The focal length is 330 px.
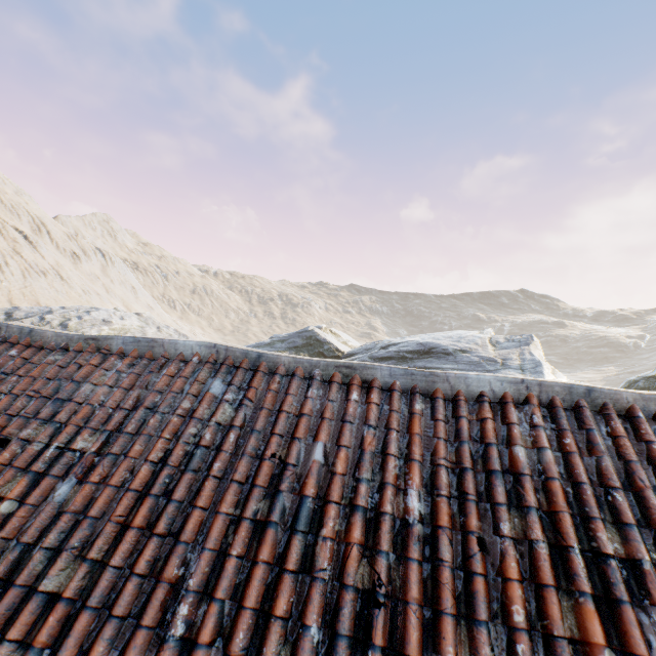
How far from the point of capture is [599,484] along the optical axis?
7.48 ft

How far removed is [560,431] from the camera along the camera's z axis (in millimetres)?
2547

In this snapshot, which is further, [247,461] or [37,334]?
[37,334]

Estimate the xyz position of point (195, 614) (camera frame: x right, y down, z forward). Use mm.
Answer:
(-785, 1695, 1940)

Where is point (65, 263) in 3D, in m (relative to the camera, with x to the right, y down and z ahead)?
(-50.00, -12.18, 62.38)

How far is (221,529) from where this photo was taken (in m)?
2.23

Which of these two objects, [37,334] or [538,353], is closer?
[37,334]

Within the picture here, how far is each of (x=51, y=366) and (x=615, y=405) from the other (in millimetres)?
5437

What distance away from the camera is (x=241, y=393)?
10.2 ft

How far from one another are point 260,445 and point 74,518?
1.38 meters

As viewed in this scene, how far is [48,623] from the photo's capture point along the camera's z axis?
6.27 ft

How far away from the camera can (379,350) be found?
862 inches

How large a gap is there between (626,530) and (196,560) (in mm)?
2716

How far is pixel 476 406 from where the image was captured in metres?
2.81

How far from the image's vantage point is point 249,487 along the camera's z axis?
8.05 feet

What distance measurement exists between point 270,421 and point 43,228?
91332 millimetres

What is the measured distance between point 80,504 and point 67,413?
100 centimetres

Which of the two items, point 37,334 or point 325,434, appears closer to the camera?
point 325,434

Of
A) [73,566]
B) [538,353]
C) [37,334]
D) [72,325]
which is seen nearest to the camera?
[73,566]

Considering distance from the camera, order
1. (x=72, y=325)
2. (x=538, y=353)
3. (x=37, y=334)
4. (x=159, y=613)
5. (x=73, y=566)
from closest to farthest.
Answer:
(x=159, y=613), (x=73, y=566), (x=37, y=334), (x=538, y=353), (x=72, y=325)

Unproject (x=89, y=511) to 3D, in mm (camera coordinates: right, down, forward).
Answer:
(-1709, 1319, 2352)

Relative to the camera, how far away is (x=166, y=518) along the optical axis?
2289 mm

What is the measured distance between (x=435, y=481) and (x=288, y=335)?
74.7ft
